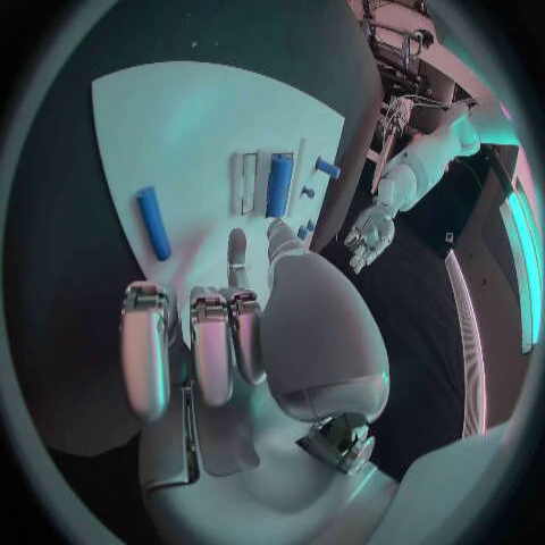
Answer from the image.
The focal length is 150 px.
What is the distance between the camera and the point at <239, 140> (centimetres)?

The depth is 12.7 centimetres.

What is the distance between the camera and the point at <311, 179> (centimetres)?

The depth is 25.9 centimetres.

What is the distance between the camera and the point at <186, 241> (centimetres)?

The depth is 13.9 centimetres.

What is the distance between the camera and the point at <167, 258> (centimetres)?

The depth is 11.3 centimetres.

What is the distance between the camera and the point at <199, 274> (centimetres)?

The depth is 17.2 centimetres.

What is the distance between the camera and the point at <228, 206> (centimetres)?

The depth is 16.0 centimetres.

